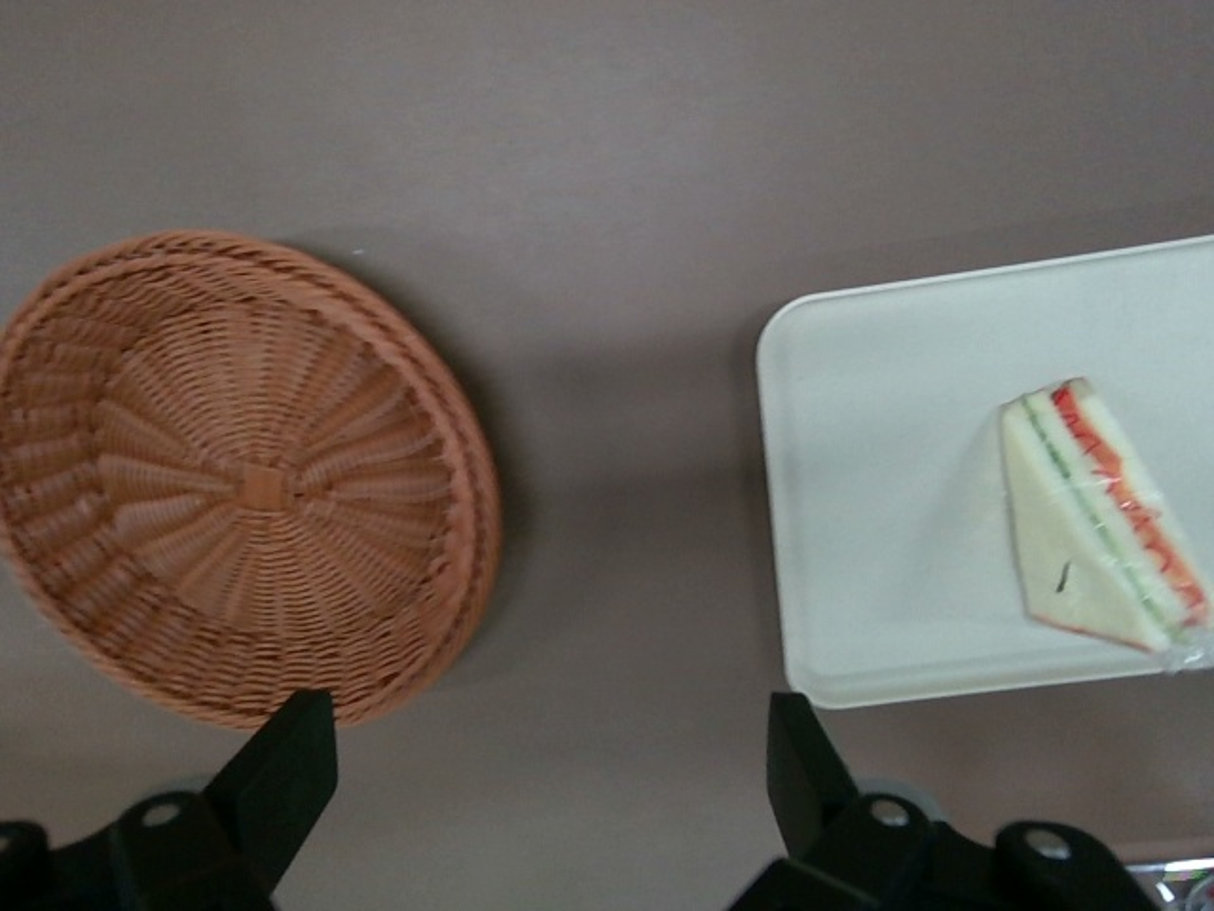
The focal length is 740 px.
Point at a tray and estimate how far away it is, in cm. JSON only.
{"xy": [854, 511], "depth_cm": 44.4}
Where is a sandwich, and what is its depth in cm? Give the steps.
Location: (1099, 515)
Edge pixels: (1017, 398), (1142, 649)
Size in pixels = sqrt((1142 - 1017)^2 + (649 - 398)^2) = 280 px
Actual size: about 14.4 cm
Distance = focal length * actual size / size in pixels = 740 * 14.4 / 280 = 38.1 cm
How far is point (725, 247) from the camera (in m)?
0.40
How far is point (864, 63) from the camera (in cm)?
37.2
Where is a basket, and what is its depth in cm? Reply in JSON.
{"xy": [239, 477], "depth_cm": 43.8}
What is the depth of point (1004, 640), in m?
0.47
